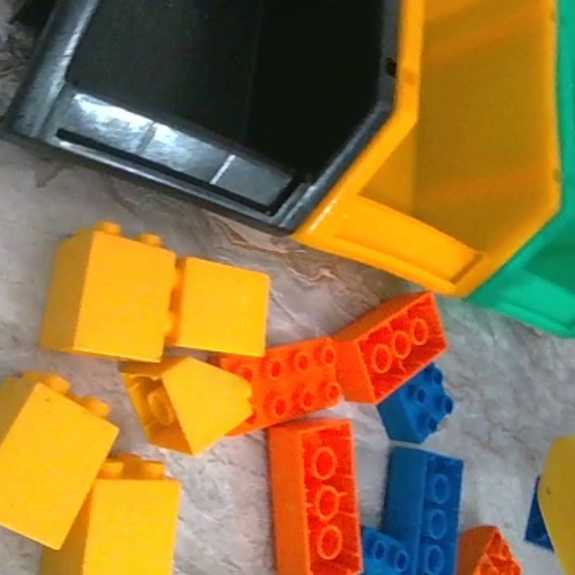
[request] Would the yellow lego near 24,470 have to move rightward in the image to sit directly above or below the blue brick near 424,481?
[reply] yes
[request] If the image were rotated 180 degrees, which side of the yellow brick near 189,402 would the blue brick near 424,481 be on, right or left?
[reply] left
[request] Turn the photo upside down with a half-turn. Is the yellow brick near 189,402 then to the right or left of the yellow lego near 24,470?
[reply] left
